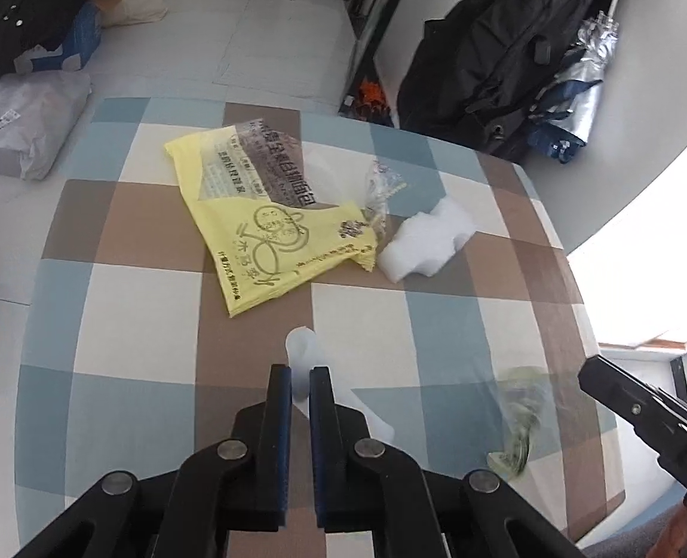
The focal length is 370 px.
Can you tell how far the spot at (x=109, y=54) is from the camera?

881 millimetres

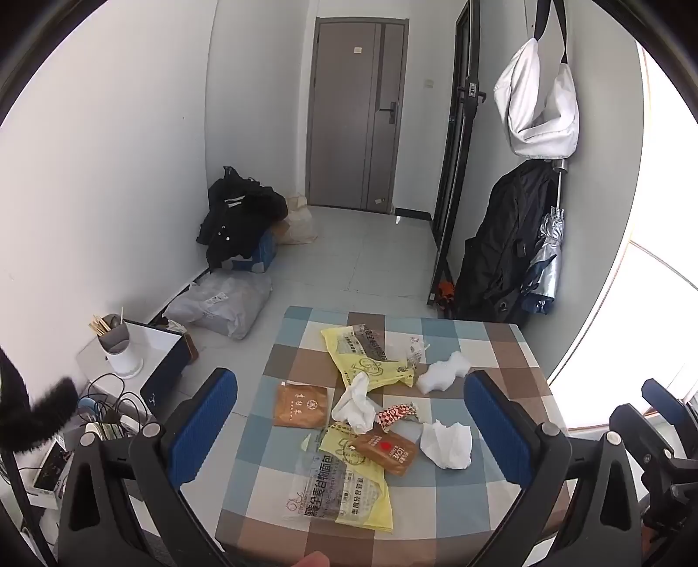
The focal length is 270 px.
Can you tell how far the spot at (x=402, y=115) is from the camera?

1938 millimetres

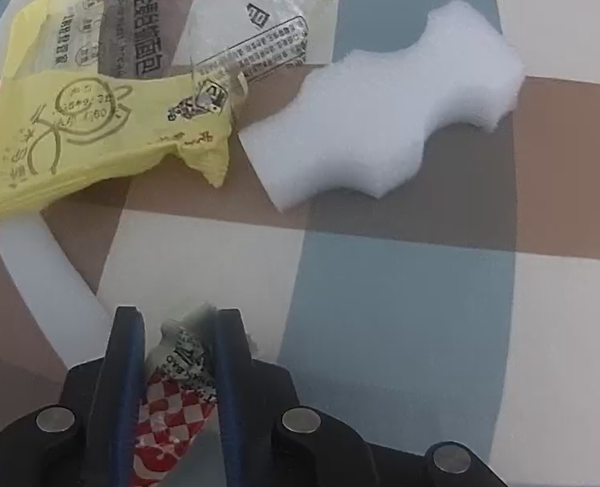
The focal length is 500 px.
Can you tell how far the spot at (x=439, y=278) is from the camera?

136 millimetres

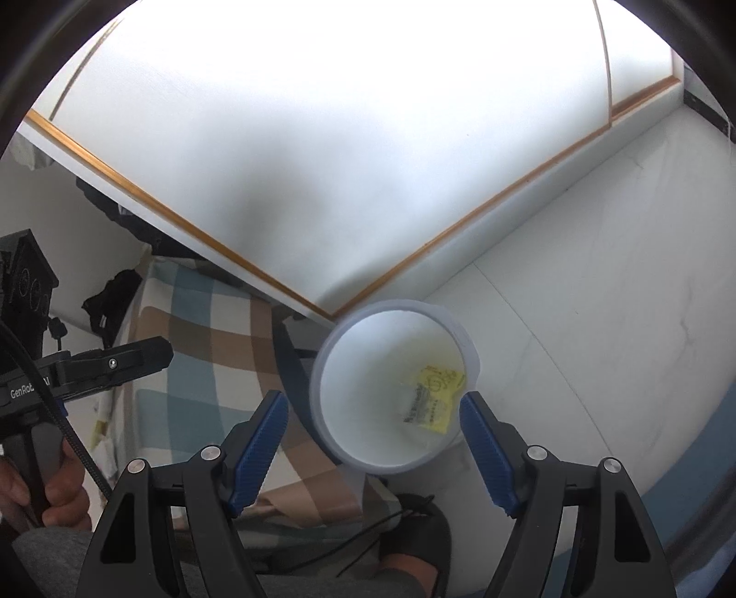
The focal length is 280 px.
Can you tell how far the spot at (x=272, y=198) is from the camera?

294 millimetres

